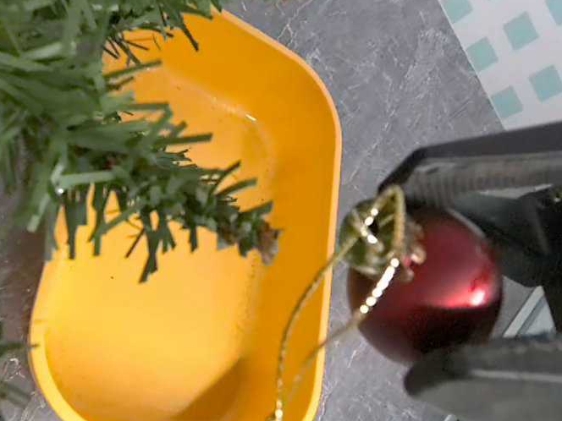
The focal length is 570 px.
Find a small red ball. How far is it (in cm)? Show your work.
Location: (438, 307)
Edges: (409, 365), (471, 225)
Apparent size = sqrt((471 - 409)^2 + (365 - 225)^2) = 153 px
Actual size ≈ 2.5 cm
Distance = focal length * actual size / apparent size = 570 * 2.5 / 153 = 9.3 cm
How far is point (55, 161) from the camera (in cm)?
9.9
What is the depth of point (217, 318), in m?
0.373
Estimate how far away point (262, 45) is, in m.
0.382
